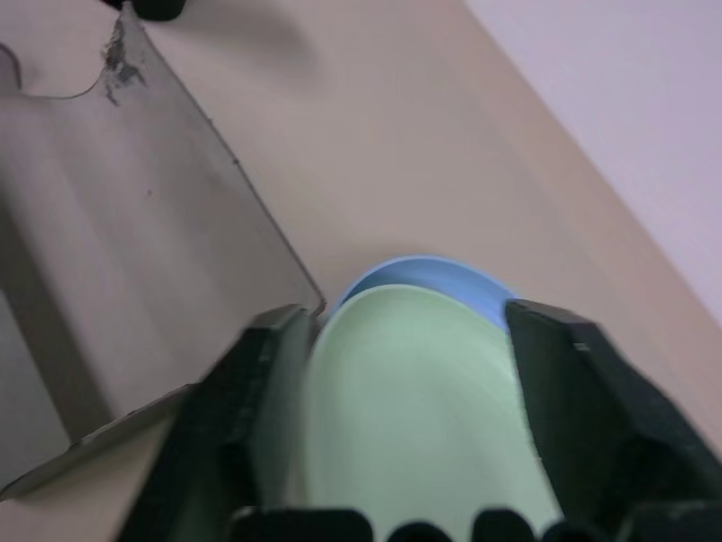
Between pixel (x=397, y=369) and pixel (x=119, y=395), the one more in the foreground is pixel (x=119, y=395).
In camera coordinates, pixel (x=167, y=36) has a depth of 10.1 inches.
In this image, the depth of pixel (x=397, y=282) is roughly 9.6 inches.
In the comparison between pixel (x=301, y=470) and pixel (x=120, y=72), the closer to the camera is pixel (x=301, y=470).
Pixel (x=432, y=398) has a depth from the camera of 9.0 inches.
